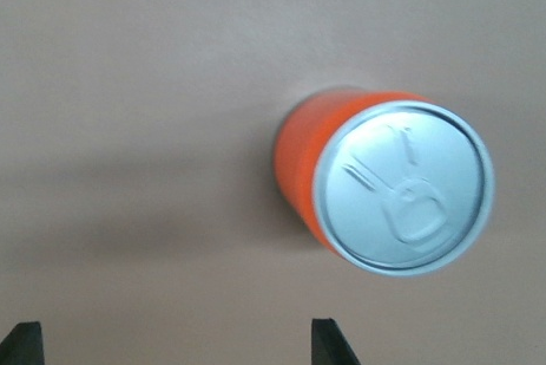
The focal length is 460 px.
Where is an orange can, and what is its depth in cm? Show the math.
Pixel: (385, 173)
Edge pixels: (340, 254), (424, 98)
Size in pixels = √((424 − 340)² + (254 − 98)²) = 177 px
True size ≈ 16.2 cm
Distance from the camera = focal length × true size ÷ size in pixels = 460 × 16.2 ÷ 177 = 42.1 cm
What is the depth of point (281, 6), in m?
0.587
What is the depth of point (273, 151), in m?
0.618
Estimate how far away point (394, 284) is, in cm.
64.8
